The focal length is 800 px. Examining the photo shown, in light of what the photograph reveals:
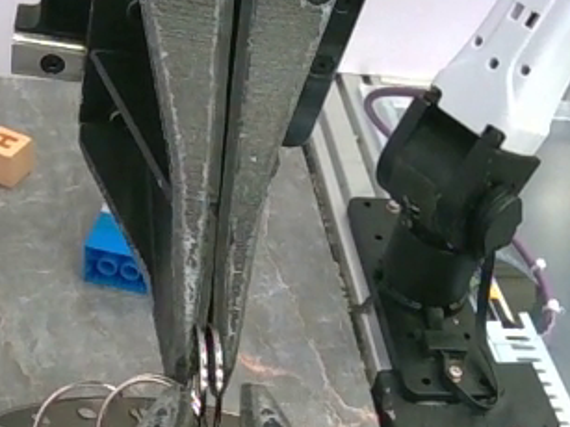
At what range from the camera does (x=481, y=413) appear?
0.511 m

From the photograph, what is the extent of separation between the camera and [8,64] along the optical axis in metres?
0.757

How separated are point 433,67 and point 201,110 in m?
0.715

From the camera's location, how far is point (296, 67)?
155 millimetres

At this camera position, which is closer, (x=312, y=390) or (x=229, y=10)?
(x=229, y=10)

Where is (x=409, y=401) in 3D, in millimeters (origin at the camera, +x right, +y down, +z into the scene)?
(78, 120, 508)

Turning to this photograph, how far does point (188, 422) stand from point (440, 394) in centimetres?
41.3

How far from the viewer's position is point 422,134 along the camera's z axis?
49.8 cm

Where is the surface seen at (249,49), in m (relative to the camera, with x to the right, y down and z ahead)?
(-0.007, -0.030, 0.151)

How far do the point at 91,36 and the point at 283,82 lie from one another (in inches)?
1.96

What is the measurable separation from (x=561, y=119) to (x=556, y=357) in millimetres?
337

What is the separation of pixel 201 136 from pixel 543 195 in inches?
24.22

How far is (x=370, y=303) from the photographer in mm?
571

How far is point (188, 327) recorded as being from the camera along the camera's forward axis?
150 millimetres

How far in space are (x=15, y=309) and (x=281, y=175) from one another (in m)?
0.256

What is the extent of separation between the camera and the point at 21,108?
0.685 meters

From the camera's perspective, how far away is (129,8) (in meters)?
0.175

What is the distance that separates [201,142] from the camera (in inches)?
5.91

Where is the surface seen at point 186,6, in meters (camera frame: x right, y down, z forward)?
(-0.018, -0.037, 0.148)

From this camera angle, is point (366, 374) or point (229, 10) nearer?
point (229, 10)
